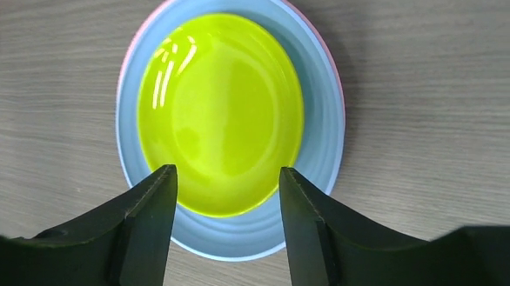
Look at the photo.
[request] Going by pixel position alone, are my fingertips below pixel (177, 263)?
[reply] no
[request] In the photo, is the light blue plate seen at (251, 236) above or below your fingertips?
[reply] below
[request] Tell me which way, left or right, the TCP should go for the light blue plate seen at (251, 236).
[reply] right
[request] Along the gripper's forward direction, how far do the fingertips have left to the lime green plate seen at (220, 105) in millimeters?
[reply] about 104 mm
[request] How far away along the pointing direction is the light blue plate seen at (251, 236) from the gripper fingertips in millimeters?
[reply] about 19 mm
